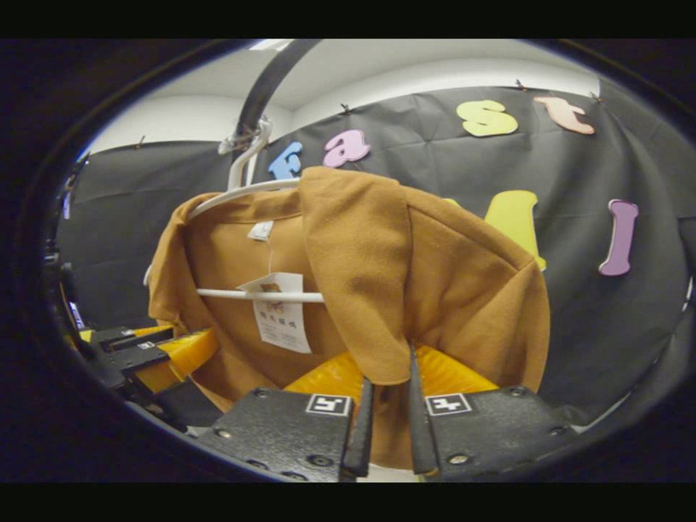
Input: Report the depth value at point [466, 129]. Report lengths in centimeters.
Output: 45.1
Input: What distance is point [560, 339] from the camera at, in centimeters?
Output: 36.0
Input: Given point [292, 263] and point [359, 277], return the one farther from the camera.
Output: point [292, 263]
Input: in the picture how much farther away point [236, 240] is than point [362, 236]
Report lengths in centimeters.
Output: 4.8
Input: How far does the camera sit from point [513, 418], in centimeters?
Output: 3.6
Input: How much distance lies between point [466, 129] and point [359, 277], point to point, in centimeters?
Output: 65.9
